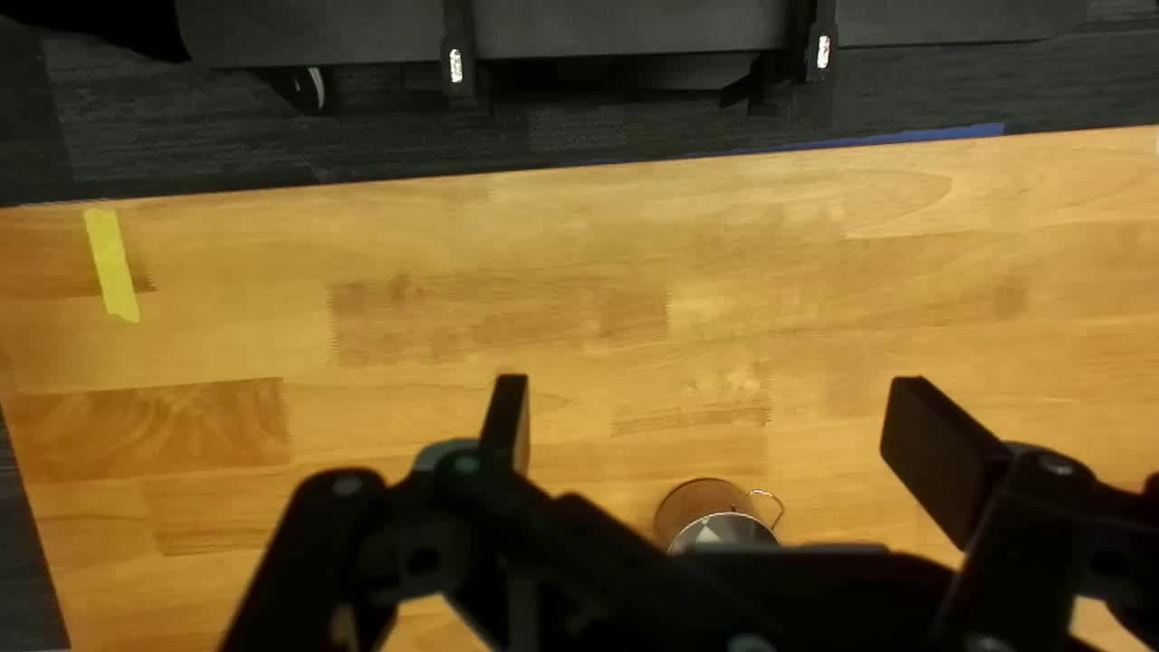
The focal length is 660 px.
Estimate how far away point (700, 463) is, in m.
0.57
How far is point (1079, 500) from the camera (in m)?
0.10
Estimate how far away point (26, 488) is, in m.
0.57
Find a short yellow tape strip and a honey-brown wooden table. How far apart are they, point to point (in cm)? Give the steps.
Short yellow tape strip: pixel (110, 264), depth ≈ 52.1 cm
Honey-brown wooden table: pixel (542, 244), depth ≈ 52.2 cm
Offset across the image ≈ 33.9 cm
Depth offset = 52.2 - 52.1 = 0.1 cm
Distance = sqrt(offset across the image^2 + depth offset^2) = sqrt(33.9^2 + 0.1^2) = 33.9 cm
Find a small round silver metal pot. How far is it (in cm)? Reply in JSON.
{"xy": [706, 508], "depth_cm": 53.3}
